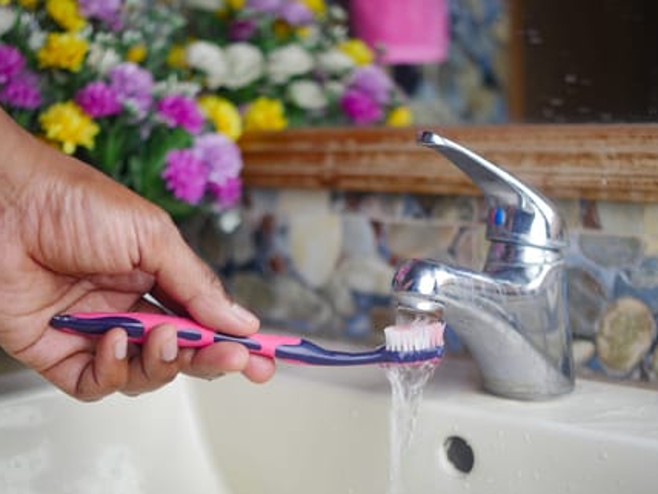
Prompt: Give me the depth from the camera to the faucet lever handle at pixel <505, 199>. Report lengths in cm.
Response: 72.9cm

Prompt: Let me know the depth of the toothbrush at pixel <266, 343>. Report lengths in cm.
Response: 72.8cm

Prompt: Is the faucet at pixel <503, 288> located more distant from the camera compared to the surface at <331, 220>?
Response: no

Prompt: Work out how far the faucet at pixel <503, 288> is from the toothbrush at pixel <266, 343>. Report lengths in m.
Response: 0.119m

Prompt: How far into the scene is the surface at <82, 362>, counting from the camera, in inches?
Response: 30.6in

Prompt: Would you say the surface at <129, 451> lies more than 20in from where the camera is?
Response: yes

